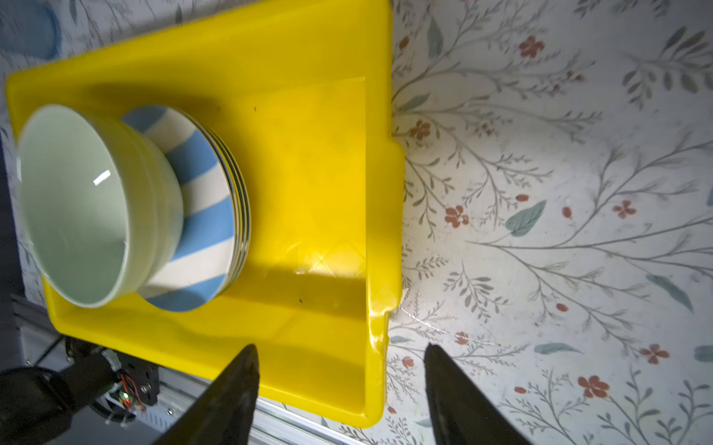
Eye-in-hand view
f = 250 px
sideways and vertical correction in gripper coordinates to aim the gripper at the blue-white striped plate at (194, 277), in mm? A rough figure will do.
154 to the left, 84 down

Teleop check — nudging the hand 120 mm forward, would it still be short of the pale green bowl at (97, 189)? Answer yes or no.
yes

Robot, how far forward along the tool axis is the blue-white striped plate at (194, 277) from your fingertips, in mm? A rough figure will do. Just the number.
148

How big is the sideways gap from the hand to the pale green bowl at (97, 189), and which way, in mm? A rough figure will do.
248 to the left

